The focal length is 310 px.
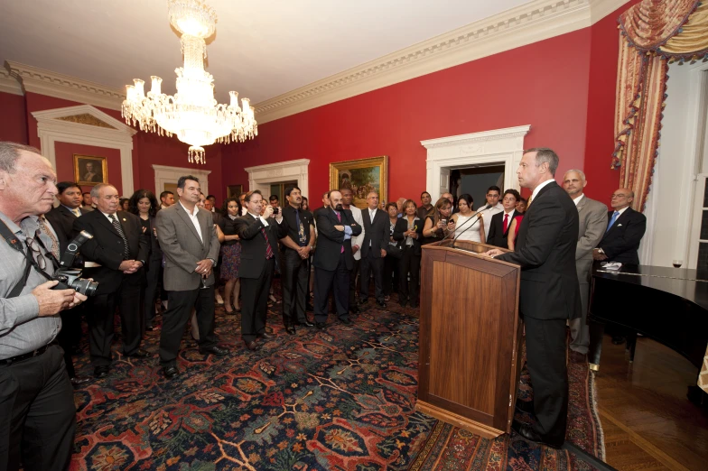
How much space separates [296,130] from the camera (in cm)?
827

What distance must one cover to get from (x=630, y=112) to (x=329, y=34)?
4574mm

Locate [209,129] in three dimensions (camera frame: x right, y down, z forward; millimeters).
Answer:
(-2167, -1586, 4605)

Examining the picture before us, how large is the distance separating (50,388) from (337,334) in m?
2.70

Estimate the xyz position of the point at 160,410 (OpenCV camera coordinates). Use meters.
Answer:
(-1.47, 1.33, 2.33)

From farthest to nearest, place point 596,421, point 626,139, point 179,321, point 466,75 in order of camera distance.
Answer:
point 466,75 > point 626,139 > point 179,321 > point 596,421

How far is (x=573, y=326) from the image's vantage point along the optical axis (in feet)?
11.3

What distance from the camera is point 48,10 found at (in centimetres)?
482

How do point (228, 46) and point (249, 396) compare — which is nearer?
point (249, 396)

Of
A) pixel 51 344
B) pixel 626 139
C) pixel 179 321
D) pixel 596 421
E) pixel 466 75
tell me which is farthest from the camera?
pixel 466 75

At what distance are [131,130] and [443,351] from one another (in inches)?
382

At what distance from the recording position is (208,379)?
277 cm

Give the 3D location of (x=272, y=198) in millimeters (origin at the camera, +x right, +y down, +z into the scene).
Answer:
(-1624, -745, 6121)

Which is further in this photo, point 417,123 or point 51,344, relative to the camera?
point 417,123

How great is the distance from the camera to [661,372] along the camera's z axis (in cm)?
301

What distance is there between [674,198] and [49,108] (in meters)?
11.6

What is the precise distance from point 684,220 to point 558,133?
184 cm

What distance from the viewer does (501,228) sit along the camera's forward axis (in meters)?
4.23

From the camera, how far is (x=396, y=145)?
635 centimetres

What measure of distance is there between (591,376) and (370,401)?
2.14 m

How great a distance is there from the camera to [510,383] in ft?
6.40

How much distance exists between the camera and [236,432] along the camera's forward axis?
6.88 feet

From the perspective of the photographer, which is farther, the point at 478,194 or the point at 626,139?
the point at 478,194
